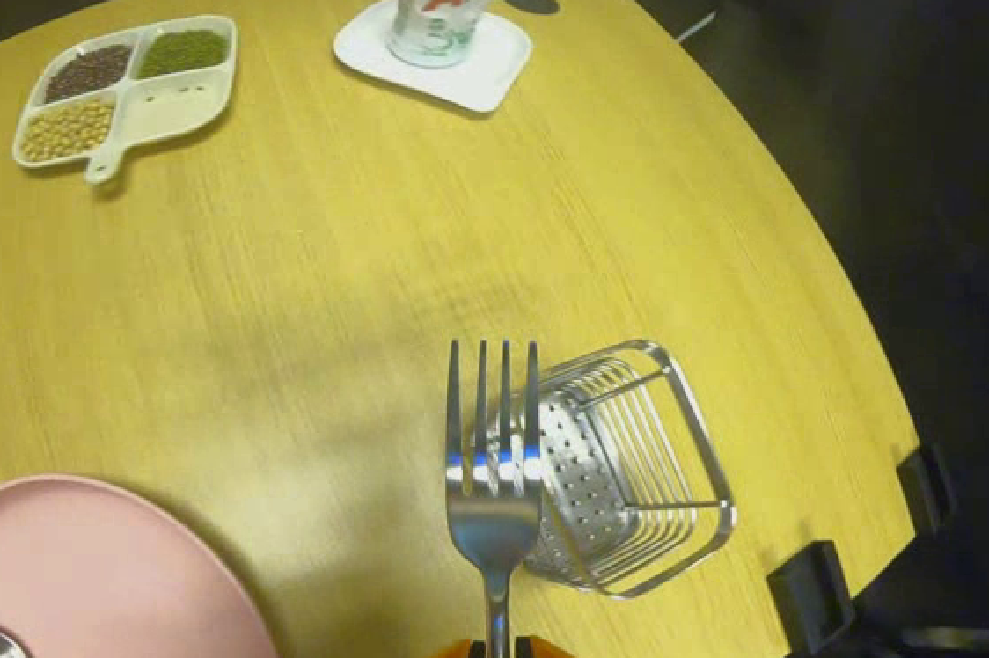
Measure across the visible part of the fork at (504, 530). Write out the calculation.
Real size ≈ 2.3 cm
Edge pixels: (451, 530), (539, 530)
Apparent size = 539 - 451 = 88 px
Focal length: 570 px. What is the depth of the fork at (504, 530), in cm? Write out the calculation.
Depth = focal length · real size / apparent size = 570 · 2.3 / 88 = 14.9 cm
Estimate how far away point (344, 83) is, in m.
0.34
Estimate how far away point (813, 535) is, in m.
0.36
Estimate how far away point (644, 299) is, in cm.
36.8
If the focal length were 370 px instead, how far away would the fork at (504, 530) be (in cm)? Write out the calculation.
Depth = focal length · real size / apparent size = 370 · 2.3 / 88 = 9.7 cm
